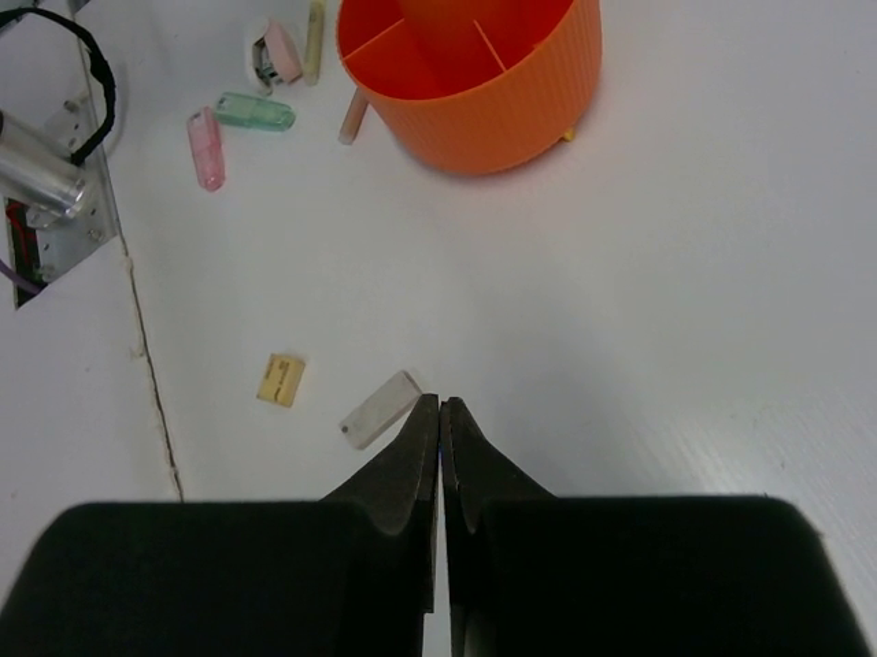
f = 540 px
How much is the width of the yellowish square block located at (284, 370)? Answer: 0.024 m
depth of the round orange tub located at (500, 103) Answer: 0.278 m
